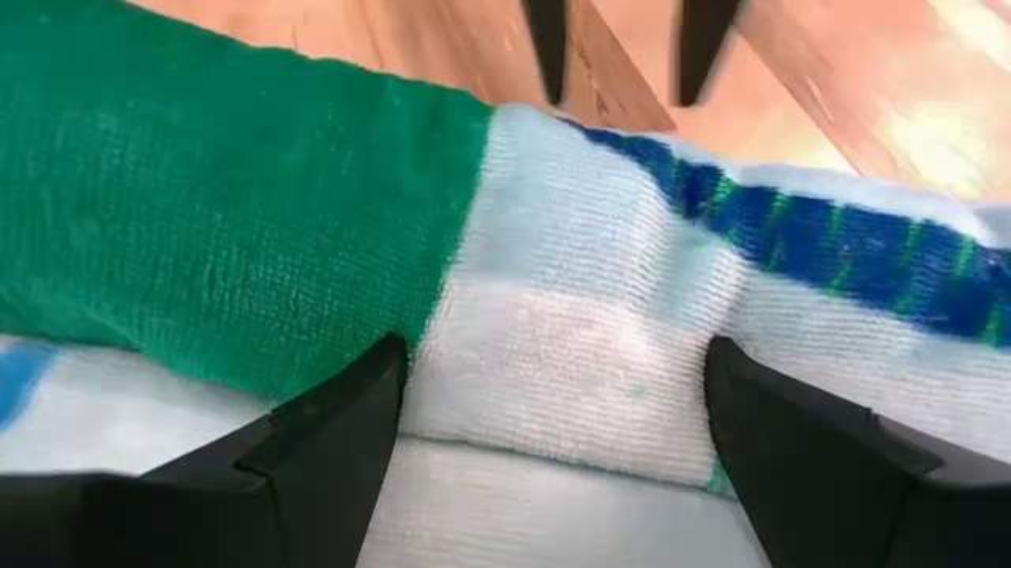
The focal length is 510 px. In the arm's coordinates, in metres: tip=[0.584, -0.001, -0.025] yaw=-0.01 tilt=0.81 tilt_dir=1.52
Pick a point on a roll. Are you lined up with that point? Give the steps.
Roll: at (552, 347)
Going straight down, the gripper lands at: (557, 377)
Error right in the picture: about -0.002 m
Error up in the picture: about 0.004 m
Picture right, in the arm's axes = (cos(yaw), sin(yaw)) = (cos(-0.01), sin(-0.01)) = (1.000, -0.010)
Picture up, in the arm's axes = (-sin(yaw), cos(yaw)) = (0.010, 1.000)
Move = error right * picture right + error up * picture up = -0.002 * (1.000, -0.010) + 0.004 * (0.010, 1.000) = (-0.002, 0.004) m
Target = tip + move = (0.584, -0.001) + (-0.002, 0.004) = (0.582, 0.003) m
Distance to move = sqrt((-0.002)^2 + 0.004^2) = 0.004 m
Lined up (within 0.02 m)? 0.004 < 0.02, so yes
